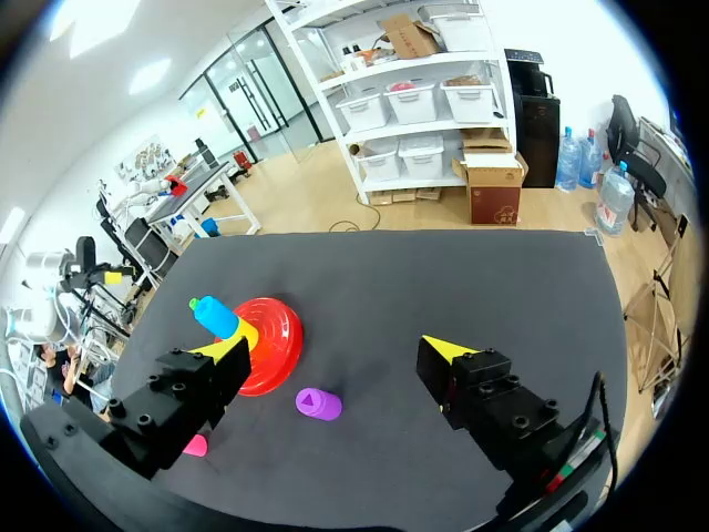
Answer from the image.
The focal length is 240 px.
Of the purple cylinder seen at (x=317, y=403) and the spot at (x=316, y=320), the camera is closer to the purple cylinder seen at (x=317, y=403).
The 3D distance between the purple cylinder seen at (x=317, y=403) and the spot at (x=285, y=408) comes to nine centimetres.
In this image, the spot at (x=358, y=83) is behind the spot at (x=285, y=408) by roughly one hundred twenty centimetres.
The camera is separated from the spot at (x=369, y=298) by thirty-four centimetres.
